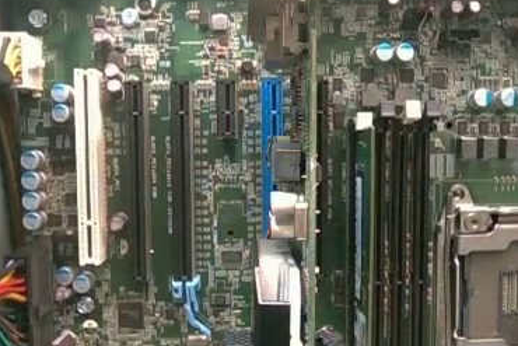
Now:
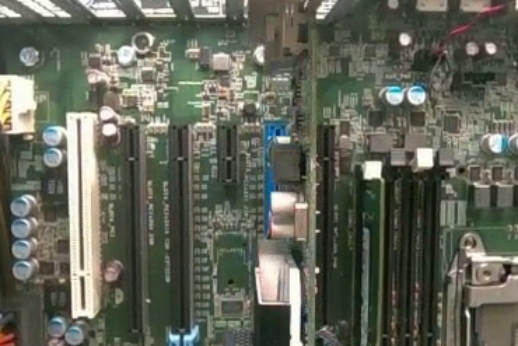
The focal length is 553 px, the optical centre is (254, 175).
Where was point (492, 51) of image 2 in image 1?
[476, 9]
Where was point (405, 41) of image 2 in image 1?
[393, 0]
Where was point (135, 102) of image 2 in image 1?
[138, 62]
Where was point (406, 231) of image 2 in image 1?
[397, 183]
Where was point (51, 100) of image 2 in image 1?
[58, 59]
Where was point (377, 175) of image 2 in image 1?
[368, 125]
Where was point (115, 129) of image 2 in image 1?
[120, 85]
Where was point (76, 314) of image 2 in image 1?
[83, 261]
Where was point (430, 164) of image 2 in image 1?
[418, 115]
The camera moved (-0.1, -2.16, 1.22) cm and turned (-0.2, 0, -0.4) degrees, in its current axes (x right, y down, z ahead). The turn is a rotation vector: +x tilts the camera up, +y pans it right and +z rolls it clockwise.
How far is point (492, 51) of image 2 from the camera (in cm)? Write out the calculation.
Same point in image 1: (476, 9)
Lens distortion: small
Without the rotation = (476, 9) rotated by (0.2, 0, 0.4) degrees = (477, 8)
Disparity in y = 8 - 51 = -43 px
Pixels from centre = 8 - 175 = -167 px
Depth = (focal length * move down - pixels from centre * move ahead) / disparity = (553 * (-2.16) - (-167) * 1.22) / (-43) = (-1194.48 - (-203.74)) / (-43) = -990.74 / (-43) = 23.0 cm
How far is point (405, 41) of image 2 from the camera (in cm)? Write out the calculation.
Same point in image 1: (393, 0)
Lens distortion: small
Without the rotation = (393, 0) rotated by (0.2, 0, 0.4) degrees = (394, -1)
Disparity in y = -1 - 41 = -42 px
Pixels from centre = -1 - 175 = -176 px
Depth = (focal length * move down - pixels from centre * move ahead) / disparity = (553 * (-2.16) - (-176) * 1.22) / (-42) = (-1194.48 - (-214.72)) / (-42) = -979.76 / (-42) = 23.3 cm
